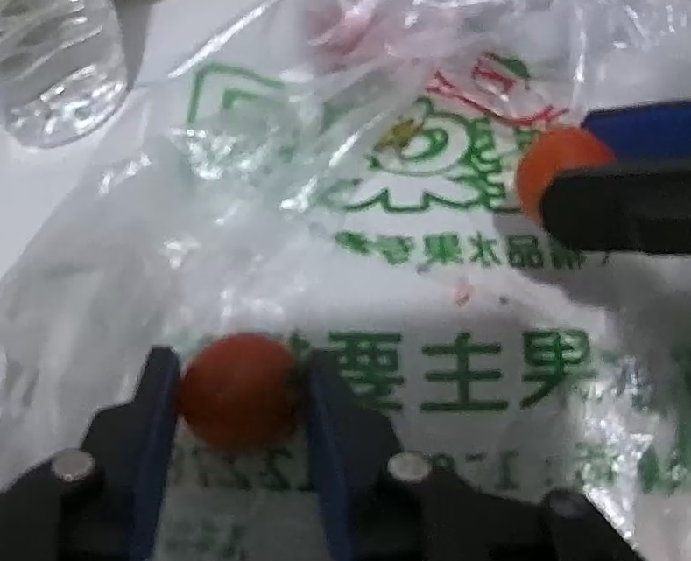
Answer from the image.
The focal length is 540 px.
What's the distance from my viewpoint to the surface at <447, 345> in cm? approximately 13.9 centimetres
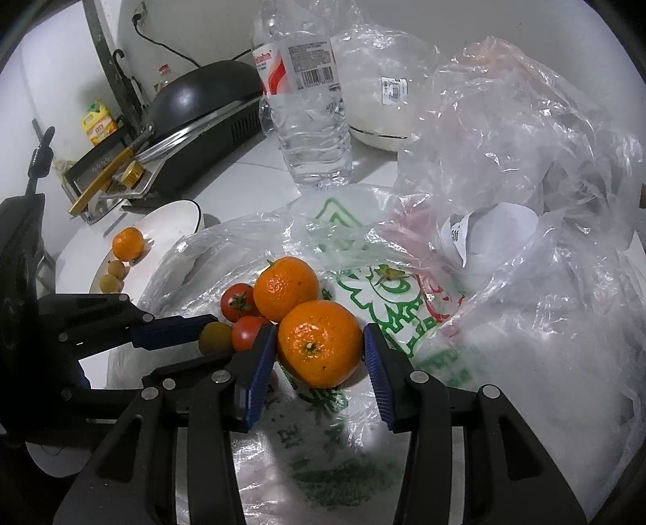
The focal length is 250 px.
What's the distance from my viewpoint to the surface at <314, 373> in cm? approximately 10.2 centimetres
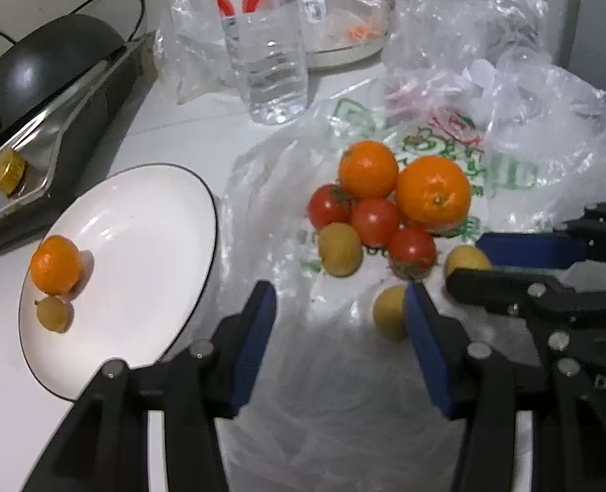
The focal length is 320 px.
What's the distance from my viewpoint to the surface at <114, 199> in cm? approximately 22.1 centimetres
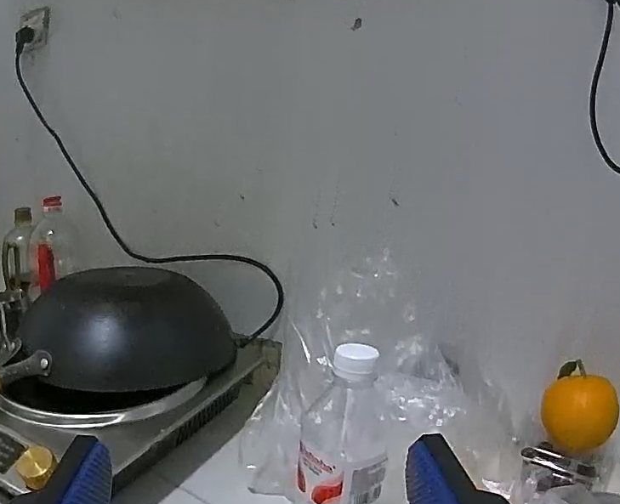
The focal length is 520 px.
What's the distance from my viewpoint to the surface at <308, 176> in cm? approximately 71.8 centimetres
